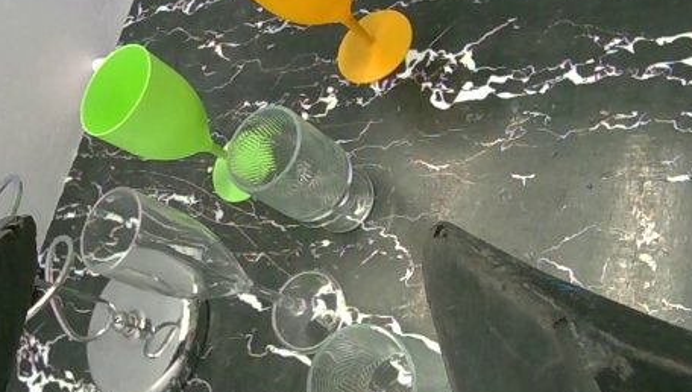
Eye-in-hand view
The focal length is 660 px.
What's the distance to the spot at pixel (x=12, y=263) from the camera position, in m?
0.128 m
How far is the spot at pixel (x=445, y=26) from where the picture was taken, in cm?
56.6 cm
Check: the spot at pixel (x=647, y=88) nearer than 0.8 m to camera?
yes
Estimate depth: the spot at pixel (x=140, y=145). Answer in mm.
512 mm
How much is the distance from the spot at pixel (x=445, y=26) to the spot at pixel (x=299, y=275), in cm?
24.2 cm
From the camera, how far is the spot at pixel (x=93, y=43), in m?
0.826 m
